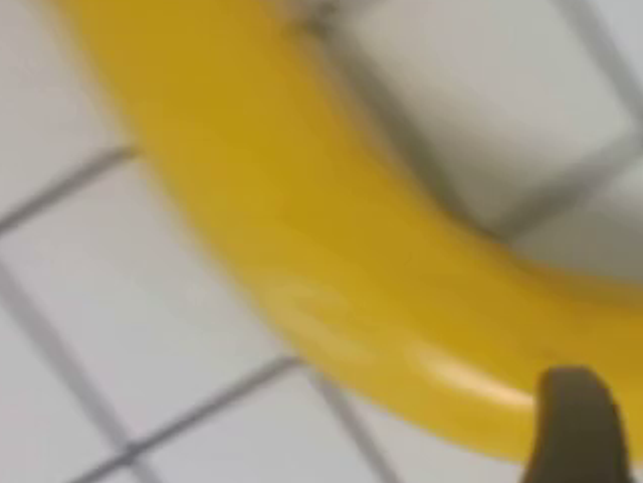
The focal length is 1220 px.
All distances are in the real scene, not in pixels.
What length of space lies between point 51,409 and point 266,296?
6.2cm

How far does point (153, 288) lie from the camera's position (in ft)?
0.76

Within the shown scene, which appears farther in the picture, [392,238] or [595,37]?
[595,37]

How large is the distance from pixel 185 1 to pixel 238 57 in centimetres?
1.1

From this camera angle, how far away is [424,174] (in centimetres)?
22.6

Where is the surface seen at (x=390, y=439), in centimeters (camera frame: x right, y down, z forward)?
(1.3, 3.8, 23.6)

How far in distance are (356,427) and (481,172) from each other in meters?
0.06

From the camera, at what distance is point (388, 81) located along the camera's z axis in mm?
223

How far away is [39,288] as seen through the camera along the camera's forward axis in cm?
23.2

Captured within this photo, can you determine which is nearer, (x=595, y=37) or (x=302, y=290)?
(x=302, y=290)

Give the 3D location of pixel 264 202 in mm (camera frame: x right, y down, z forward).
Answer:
(-9, -6, 193)

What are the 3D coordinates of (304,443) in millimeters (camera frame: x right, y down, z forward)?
(-3, 39, 237)

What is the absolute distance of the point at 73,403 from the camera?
0.775 ft

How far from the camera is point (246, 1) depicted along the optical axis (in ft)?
0.64

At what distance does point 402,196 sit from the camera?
20.2 cm

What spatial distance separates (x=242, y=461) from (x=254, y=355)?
0.070ft

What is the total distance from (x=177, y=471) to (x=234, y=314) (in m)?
0.03

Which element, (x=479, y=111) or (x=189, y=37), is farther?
(x=479, y=111)

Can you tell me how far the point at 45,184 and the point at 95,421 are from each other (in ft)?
0.15

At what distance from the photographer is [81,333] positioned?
234mm

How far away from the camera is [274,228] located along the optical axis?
0.19 m
